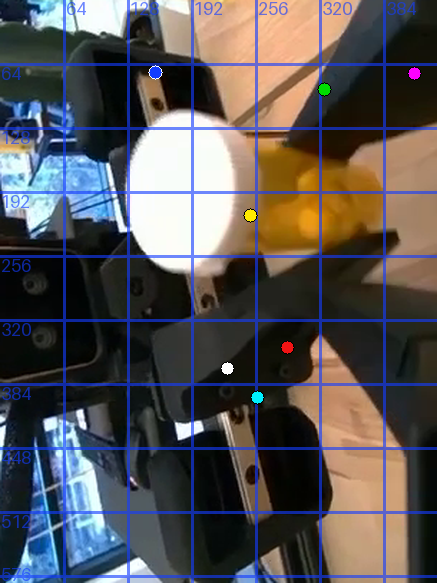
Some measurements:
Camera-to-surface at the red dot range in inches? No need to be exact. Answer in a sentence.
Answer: The depth of the surface at the red dot is 6 inches.
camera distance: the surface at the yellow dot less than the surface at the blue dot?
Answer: yes
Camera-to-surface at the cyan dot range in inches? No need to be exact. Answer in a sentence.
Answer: The distance from the camera to the surface at the cyan dot comes out to 6 inches.
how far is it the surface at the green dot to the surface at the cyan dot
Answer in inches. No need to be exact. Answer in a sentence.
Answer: Between the surface at the green dot and the surface at the cyan dot, the distance is 4 inches.
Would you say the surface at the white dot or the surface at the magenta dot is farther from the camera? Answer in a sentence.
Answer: Between the surface at the magenta dot and the surface at the white dot, the one that lies farther from the camera is the surface at the white dot.
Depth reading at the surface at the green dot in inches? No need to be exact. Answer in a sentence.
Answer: The scene depth at the surface at the green dot is 3 inches.
